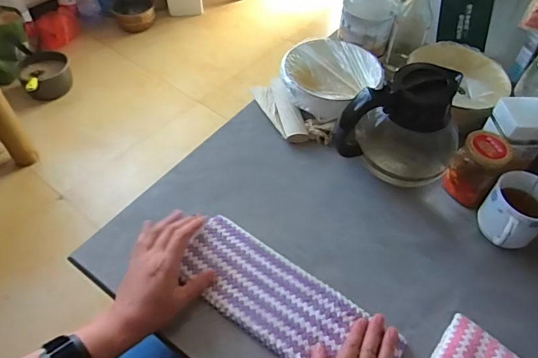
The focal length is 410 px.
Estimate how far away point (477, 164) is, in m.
0.588
